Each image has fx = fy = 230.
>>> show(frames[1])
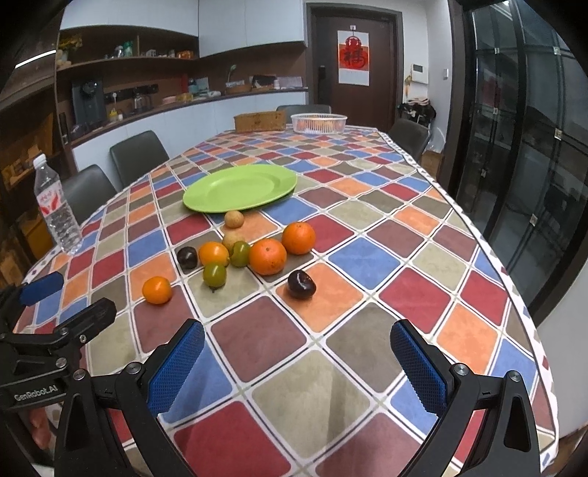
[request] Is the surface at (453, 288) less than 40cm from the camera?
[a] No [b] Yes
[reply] b
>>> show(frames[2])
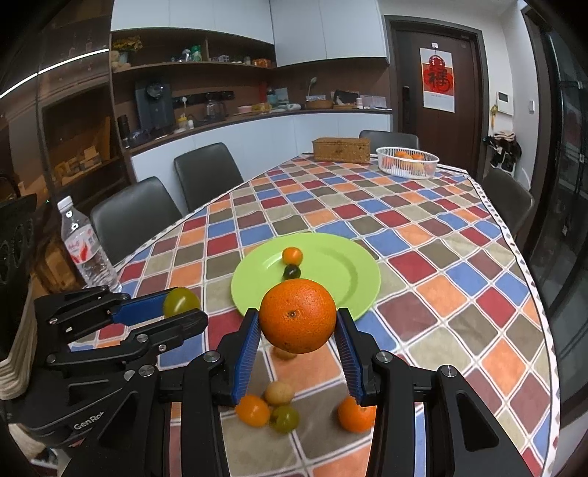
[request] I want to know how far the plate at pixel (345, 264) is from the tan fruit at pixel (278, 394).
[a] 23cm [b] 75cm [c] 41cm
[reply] a
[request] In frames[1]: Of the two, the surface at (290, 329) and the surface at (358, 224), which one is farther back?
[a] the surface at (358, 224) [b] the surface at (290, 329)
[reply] a
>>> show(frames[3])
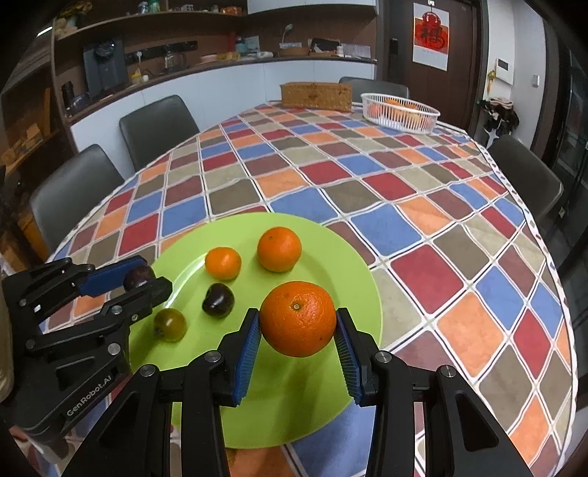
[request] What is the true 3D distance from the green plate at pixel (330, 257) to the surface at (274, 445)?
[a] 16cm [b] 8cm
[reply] a
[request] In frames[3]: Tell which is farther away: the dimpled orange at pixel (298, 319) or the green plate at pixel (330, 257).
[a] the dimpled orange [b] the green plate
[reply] b
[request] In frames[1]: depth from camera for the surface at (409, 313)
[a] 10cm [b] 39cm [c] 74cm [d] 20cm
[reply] d
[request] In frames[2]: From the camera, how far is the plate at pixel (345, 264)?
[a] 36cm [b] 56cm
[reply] a
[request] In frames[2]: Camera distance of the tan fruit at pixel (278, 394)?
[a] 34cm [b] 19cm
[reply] b
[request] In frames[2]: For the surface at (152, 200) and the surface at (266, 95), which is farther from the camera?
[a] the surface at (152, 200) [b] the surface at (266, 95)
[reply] b
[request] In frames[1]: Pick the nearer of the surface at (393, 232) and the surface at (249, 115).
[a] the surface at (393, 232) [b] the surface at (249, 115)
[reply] a
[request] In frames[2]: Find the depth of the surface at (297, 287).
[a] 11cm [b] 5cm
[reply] a
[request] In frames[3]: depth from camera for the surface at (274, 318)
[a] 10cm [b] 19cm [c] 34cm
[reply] a
